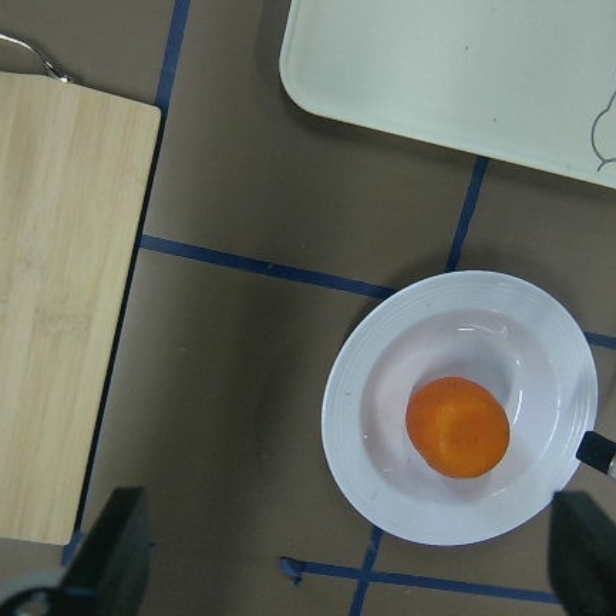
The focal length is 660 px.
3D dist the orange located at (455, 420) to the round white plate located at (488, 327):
0.086 meters
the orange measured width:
0.070 meters
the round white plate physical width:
0.224 meters
